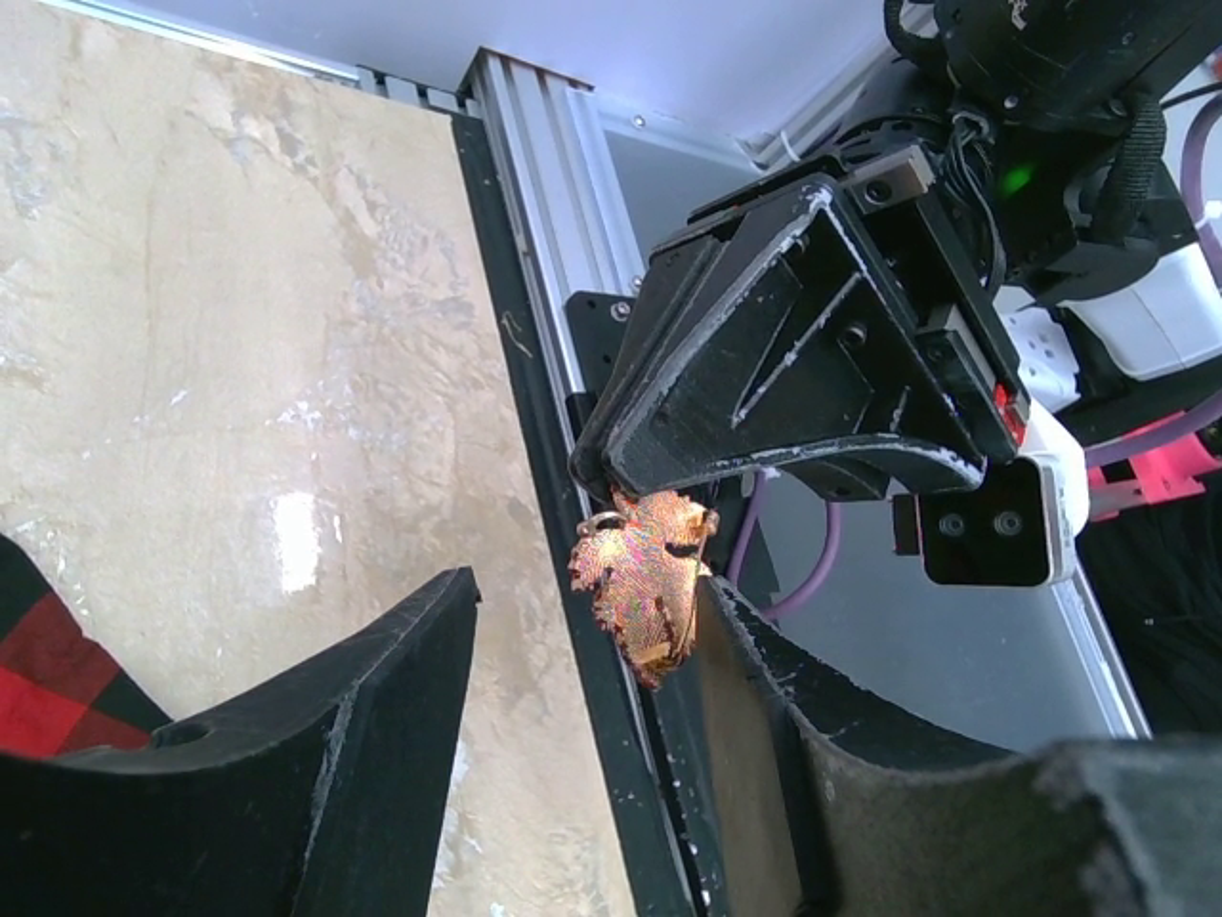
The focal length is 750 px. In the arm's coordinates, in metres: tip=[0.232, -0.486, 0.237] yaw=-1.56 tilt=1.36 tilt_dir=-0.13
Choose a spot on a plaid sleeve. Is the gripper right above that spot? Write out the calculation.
Plaid sleeve: at (69, 698)
Spot straight below the gripper: (573, 591)
Error right in the image ≈ -0.090 m
Error up in the image ≈ 0.000 m
Image right, in the arm's axes = (cos(yaw), sin(yaw)) = (cos(-1.56), sin(-1.56)) = (0.011, -1.000)
Image up, in the arm's axes = (-sin(yaw), cos(yaw)) = (1.000, 0.011)
Move = error right × image right + error up × image up = -0.090 × (0.011, -1.000) + 0.000 × (1.000, 0.011) = (-0.001, 0.090) m
Target = tip + move = (0.232, -0.486) + (-0.001, 0.090) = (0.231, -0.396) m
Length of the move = √((-0.001)² + 0.090²) = 0.090 m
Lined up (within 0.02 m)? 0.090 ≥ 0.02, so no
